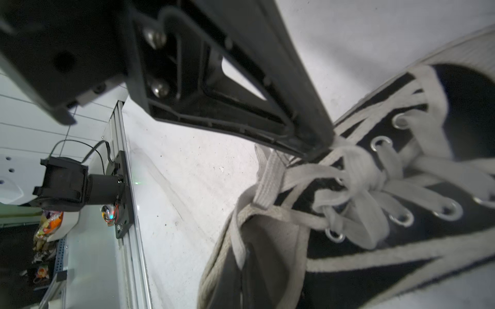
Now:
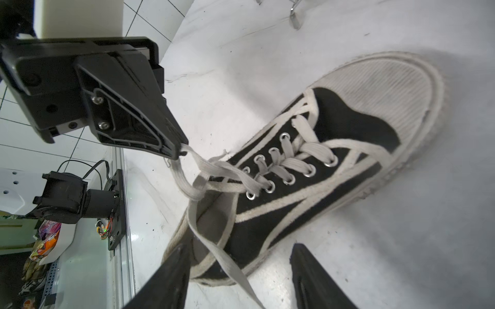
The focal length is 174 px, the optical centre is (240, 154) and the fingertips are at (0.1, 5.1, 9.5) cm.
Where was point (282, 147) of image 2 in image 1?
[380, 160]
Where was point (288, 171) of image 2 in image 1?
[402, 203]
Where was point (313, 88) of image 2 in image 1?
[433, 65]
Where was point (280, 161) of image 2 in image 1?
[382, 184]
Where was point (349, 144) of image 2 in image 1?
out of view
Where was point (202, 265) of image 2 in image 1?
out of view
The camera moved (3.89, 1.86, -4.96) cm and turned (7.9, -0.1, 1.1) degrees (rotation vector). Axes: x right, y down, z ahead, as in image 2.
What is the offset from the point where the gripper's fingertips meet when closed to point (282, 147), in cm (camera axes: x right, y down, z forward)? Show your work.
Match in image 1: (380, 160)
Lens distortion: small
Without the rotation = (380, 160) rotated by (-7.9, 0.1, -1.1) degrees = (383, 182)
Parallax in x = 383 − 282 = 101 px
Pixels from centre = 383 − 240 = 143 px
Depth = (focal length × move right − pixels from centre × move ahead) ÷ parallax = (174 × 3.89 − 143 × (-4.96)) ÷ 101 = (676.86 − (-709.28)) ÷ 101 = 1386.14 ÷ 101 = 13.7 cm
Right of the camera = (x − centre x) × depth ÷ focal length = (282 − 240) × 13.7 ÷ 174 = 3.3 cm
Down from the camera = (y − centre y) × depth ÷ focal length = (147 − 154) × 13.7 ÷ 174 = -0.6 cm
Offset = (right, down, depth) − fingertips = (3.3, -0.6, 13.7) − (0.1, 5.1, 9.5) = (3.2, -5.7, 4.2) cm
Would the fingertips close on that exact spot? no
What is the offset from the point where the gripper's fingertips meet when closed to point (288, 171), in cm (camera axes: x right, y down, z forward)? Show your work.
Match in image 1: (402, 203)
Lens distortion: small
Without the rotation = (402, 203) rotated by (-7.9, 0.1, -1.1) degrees = (412, 227)
Parallax in x = 412 − 288 = 124 px
Pixels from centre = 412 − 240 = 172 px
Depth = (focal length × move right − pixels from centre × move ahead) ÷ parallax = (174 × 3.89 − 172 × (-4.96)) ÷ 124 = (676.86 − (-853.12)) ÷ 124 = 1529.98 ÷ 124 = 12.3 cm
Right of the camera = (x − centre x) × depth ÷ focal length = (288 − 240) × 12.3 ÷ 174 = 3.4 cm
Down from the camera = (y − centre y) × depth ÷ focal length = (171 − 154) × 12.3 ÷ 174 = 1.2 cm
Offset = (right, down, depth) − fingertips = (3.4, 1.2, 12.3) − (0.1, 5.1, 9.5) = (3.3, -3.9, 2.8) cm
Would the fingertips close on that exact spot? no
